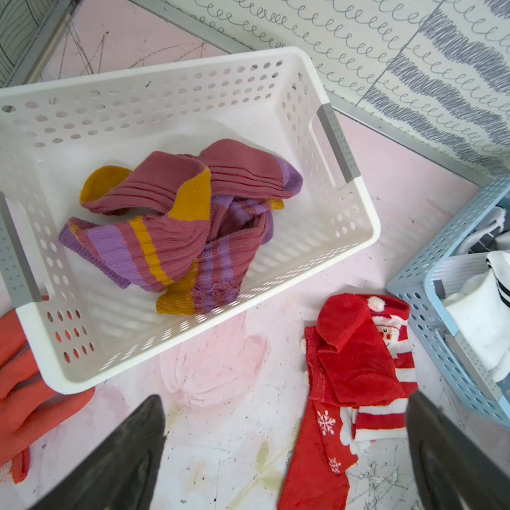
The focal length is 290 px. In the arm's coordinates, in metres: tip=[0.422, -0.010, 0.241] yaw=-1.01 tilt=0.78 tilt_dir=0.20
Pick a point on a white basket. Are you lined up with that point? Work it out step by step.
White basket: pixel (168, 70)
Where the gripper would land if it went straight down: (215, 354)
Gap right in the image ≈ -0.063 m
Gap up in the image ≈ 0.229 m
Image right, in the arm's axes = (cos(yaw), sin(yaw)) = (cos(-1.01), sin(-1.01)) = (0.532, -0.847)
Image up, in the arm's axes = (-sin(yaw), cos(yaw)) = (0.847, 0.532)
Move = gap right · image right + gap up · image up = -0.063 · (0.532, -0.847) + 0.229 · (0.847, 0.532) = (0.160, 0.175) m
Goal = tip + move = (0.422, -0.010) + (0.160, 0.175) = (0.582, 0.165) m
Distance to move = √(0.160² + 0.175²) = 0.237 m
Lined up (within 0.02 m)? 0.237 ≥ 0.02, so no
